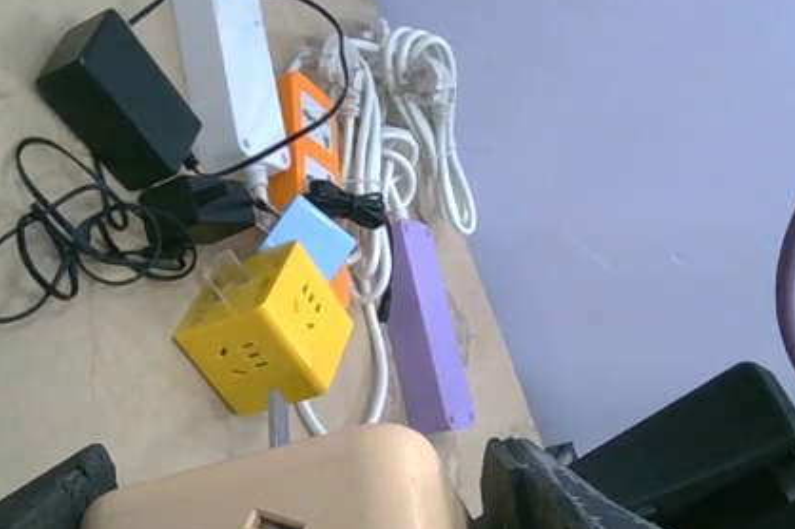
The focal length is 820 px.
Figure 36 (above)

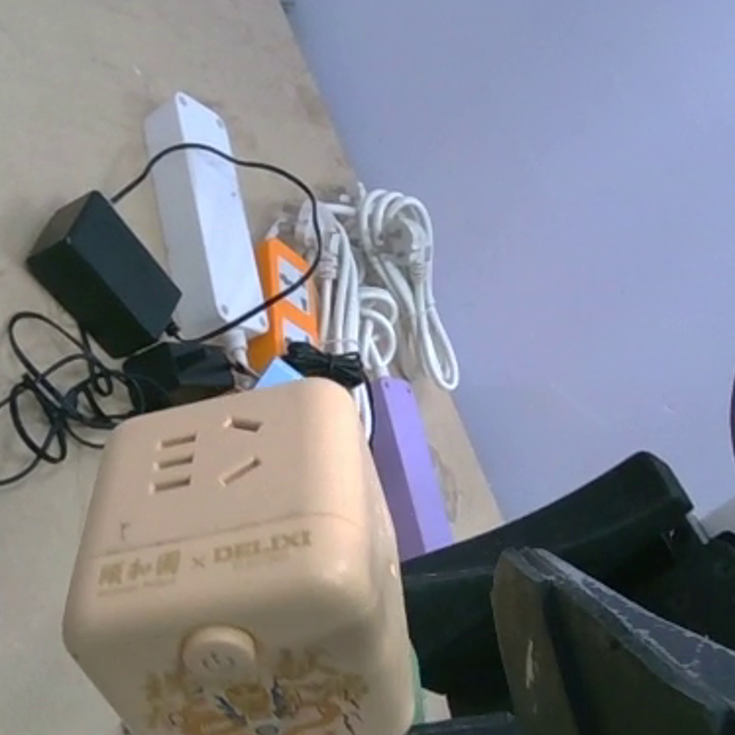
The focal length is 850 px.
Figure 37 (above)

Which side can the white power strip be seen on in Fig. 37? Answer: Left
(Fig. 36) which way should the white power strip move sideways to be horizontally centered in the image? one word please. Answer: Right
